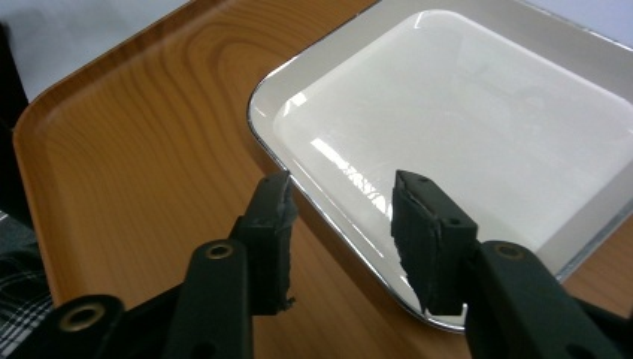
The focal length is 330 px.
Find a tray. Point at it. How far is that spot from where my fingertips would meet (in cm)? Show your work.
Where the fingertips would meet: at (341, 198), depth ≈ 11.2 cm
Tray: at (456, 96), depth ≈ 16.7 cm
Forward = object depth - fingertip depth = 16.7 - 11.2 = 5.5 cm
Right of the fingertips ≈ 6.3 cm
Down from the fingertips ≈ -4.9 cm
Straight-line distance = sqrt(forward^2 + right^2 + down^2) = sqrt(5.5^2 + 6.3^2 + (-4.9)^2) = 9.7 cm
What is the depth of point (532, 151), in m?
0.146
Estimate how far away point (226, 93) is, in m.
0.200
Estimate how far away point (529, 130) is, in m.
0.151
